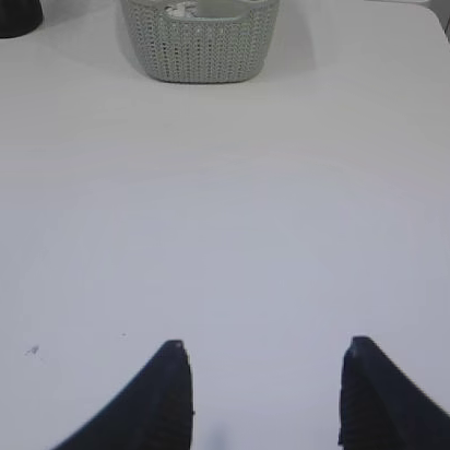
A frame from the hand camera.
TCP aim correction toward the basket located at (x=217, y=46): left by 35 millimetres, up by 31 millimetres
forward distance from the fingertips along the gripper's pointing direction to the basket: 435 millimetres
